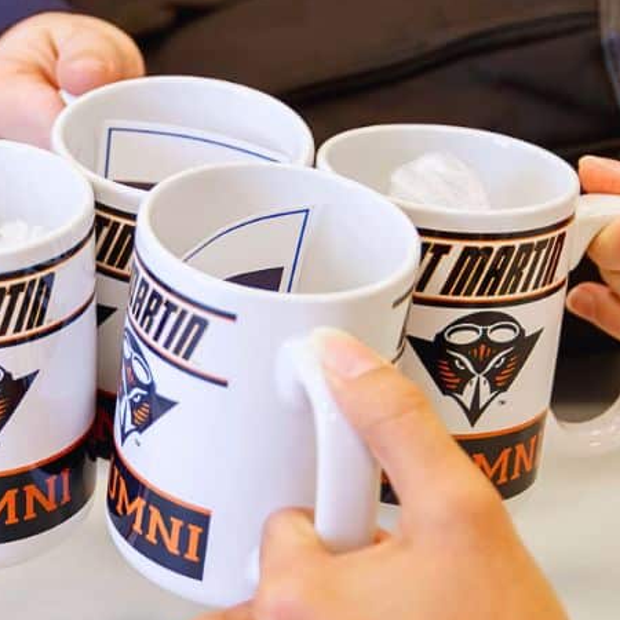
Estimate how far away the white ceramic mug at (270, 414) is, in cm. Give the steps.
Edge pixels: (290, 164), (226, 608)
True size: about 16.0 cm
Size in pixels = sqrt((290 - 226)^2 + (608 - 164)^2) = 449 px
Focal length: about 1390 px
Distance = focal length * true size / size in pixels = 1390 * 16.0 / 449 = 49.5 cm
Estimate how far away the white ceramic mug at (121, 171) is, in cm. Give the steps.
Edge pixels: (310, 127), (92, 443)
True size: about 17.2 cm
Size in pixels = sqrt((310 - 92)^2 + (443 - 127)^2) = 384 px
Distance = focal length * true size / size in pixels = 1390 * 17.2 / 384 = 62.3 cm
